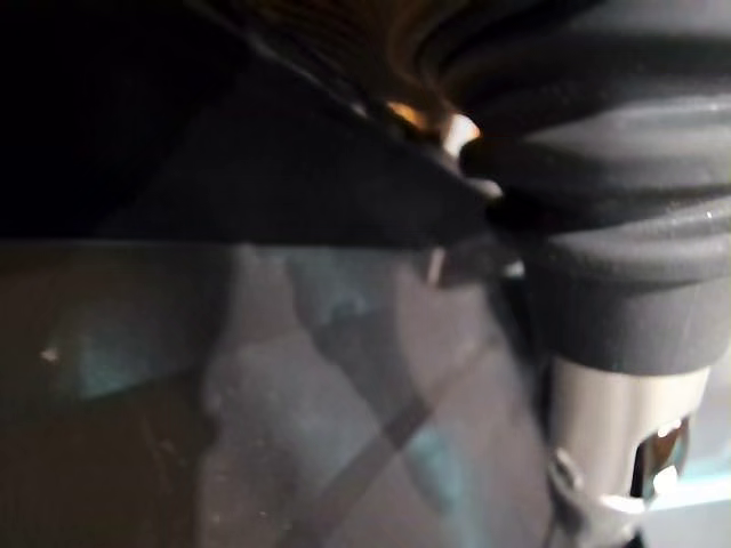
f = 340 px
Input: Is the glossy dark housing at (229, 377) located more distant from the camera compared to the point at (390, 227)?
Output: no
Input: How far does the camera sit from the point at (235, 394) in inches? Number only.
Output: 3.3
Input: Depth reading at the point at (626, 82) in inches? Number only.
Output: 2.8
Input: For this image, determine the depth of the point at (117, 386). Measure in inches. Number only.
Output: 2.5
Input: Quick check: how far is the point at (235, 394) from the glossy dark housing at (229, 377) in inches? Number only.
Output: 0.2
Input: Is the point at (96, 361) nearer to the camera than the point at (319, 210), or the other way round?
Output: point at (96, 361)
